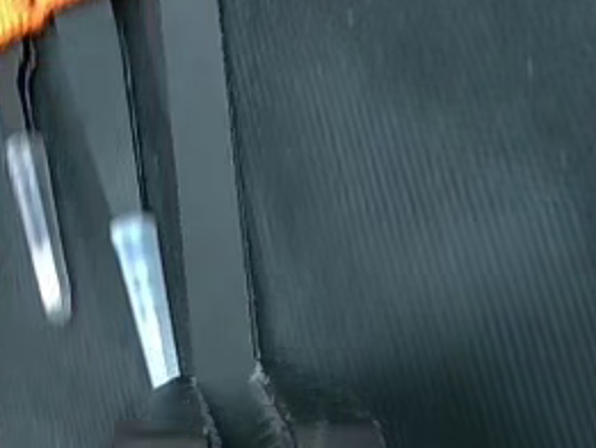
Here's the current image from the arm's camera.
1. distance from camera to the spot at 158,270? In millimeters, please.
I'd say 106 millimeters.
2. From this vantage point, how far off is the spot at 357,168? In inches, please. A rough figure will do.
The camera is 4 inches from the spot at 357,168.
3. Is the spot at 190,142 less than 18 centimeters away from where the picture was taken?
Yep.
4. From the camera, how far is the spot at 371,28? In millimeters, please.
107 millimeters, roughly.
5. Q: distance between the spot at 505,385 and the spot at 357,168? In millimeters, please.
Close to 28 millimeters.
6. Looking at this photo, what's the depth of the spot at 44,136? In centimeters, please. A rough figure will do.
That's 12 centimeters.
